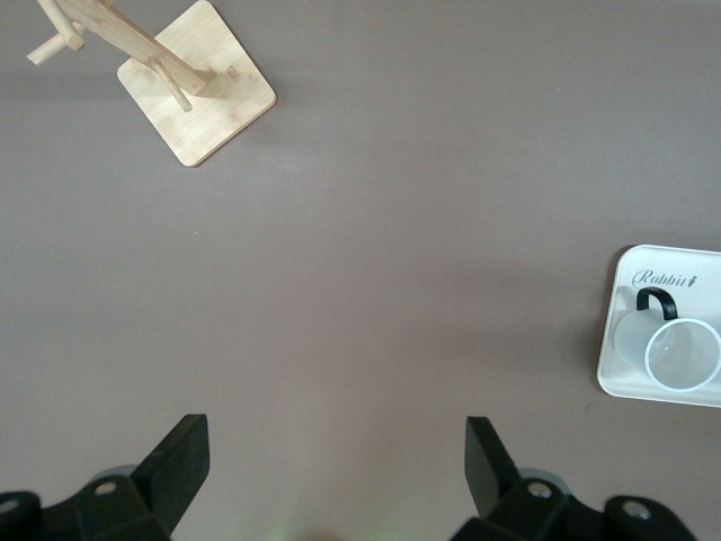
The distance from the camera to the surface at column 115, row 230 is 63 centimeters.
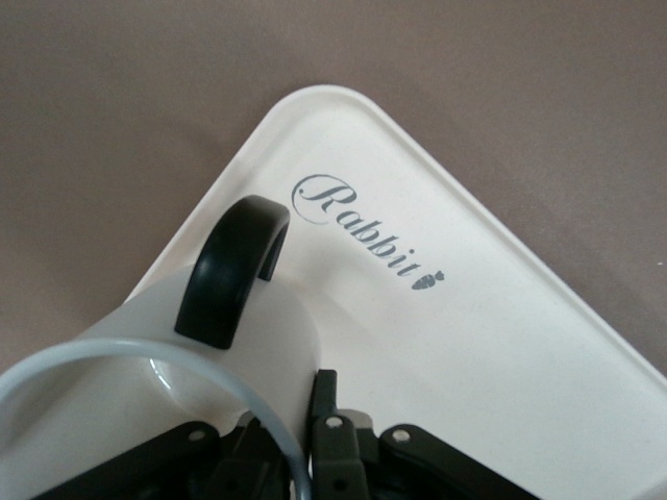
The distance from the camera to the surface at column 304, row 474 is 11 centimeters.
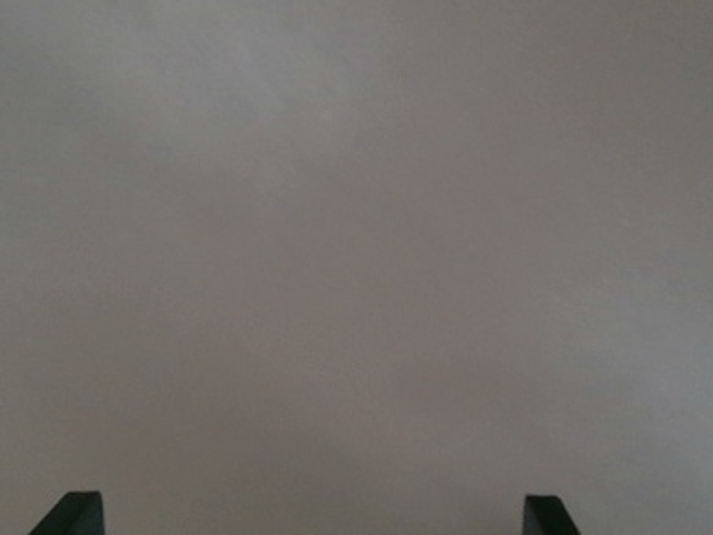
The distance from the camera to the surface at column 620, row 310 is 46 centimeters.
